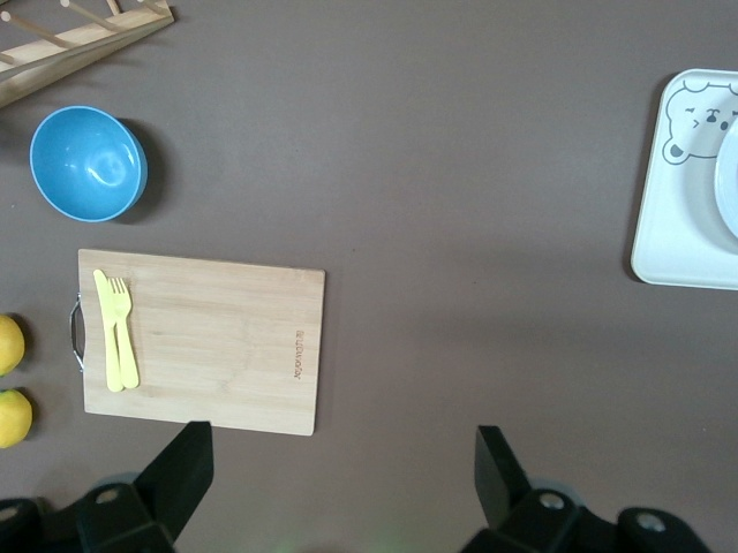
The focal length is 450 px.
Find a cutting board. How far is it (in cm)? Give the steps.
Pixel: (226, 333)
Opposite edges: (85, 332), (318, 353)
Apparent size = √((318 - 85)² + (353 - 332)²) = 234 px
Real size ≈ 32.5 cm
Distance = focal length · real size / apparent size = 450 · 32.5 / 234 = 62.5 cm
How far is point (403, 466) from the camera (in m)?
0.65
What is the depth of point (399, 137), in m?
0.57
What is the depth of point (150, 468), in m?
0.12
